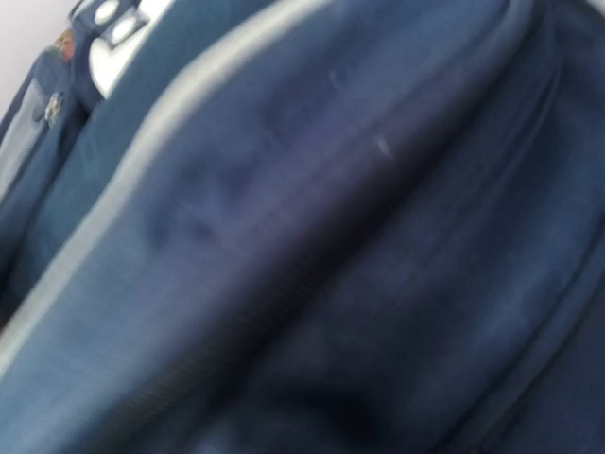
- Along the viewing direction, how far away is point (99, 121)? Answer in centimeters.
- 17.8 cm
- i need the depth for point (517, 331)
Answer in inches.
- 5.4 in
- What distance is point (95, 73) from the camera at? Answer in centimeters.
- 22.1 cm
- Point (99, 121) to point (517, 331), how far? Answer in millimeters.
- 167 mm
